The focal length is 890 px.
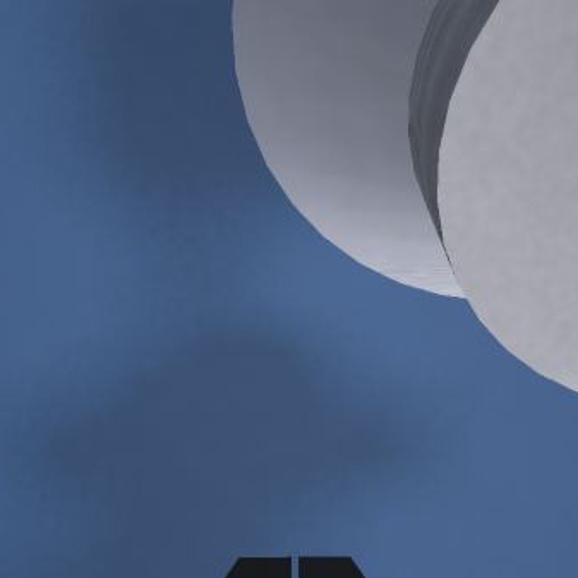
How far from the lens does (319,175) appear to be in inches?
3.21

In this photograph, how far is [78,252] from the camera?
0.657 ft

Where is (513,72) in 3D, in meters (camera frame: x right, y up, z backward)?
(0.011, 0.011, -0.045)

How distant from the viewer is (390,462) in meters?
0.224

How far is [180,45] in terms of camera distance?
182mm

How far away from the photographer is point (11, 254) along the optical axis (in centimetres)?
20.0

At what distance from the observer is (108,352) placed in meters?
0.211

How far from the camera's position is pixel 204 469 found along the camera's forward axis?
0.738 feet

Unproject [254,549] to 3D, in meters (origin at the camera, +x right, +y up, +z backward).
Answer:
(-0.009, -0.070, -0.236)

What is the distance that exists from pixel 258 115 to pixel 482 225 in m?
0.043

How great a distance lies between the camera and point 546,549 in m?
0.236
